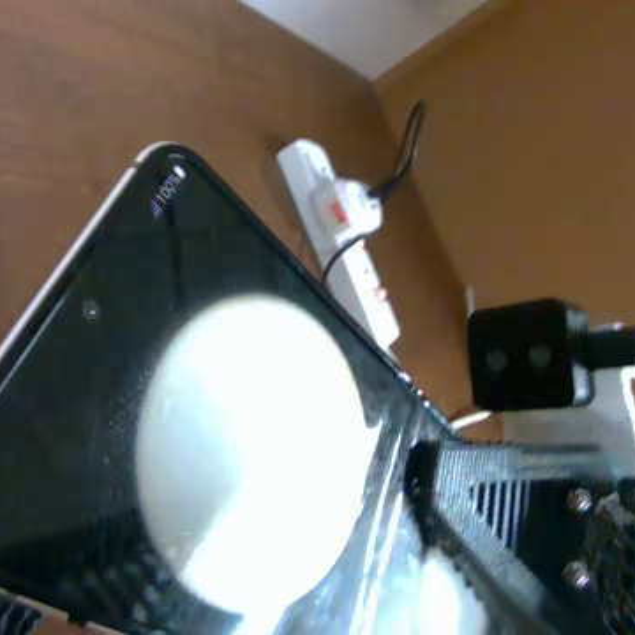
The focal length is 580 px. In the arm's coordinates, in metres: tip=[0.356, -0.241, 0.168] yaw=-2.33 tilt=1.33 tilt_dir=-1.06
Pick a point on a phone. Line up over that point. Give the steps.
Phone: pixel (23, 521)
Going straight down, the gripper lands at: (264, 542)
Error right in the image ~ -0.041 m
Error up in the image ~ -0.010 m (measured in the arm's xy plane; from this camera angle, the point appears above the landing spot)
Image right, in the arm's axes = (cos(yaw), sin(yaw)) = (cos(-2.33), sin(-2.33)) = (-0.688, -0.725)
Image up, in the arm's axes = (-sin(yaw), cos(yaw)) = (0.725, -0.688)
Move = error right * image right + error up * image up = -0.041 * (-0.688, -0.725) + (-0.010) * (0.725, -0.688) = (0.021, 0.037) m
New position = tip + move = (0.356, -0.241) + (0.021, 0.037) = (0.377, -0.204) m
Distance to move = sqrt(0.021**2 + 0.037**2) = 0.043 m
Lined up before moving (within 0.02 m)? 0.043 >= 0.02, so no
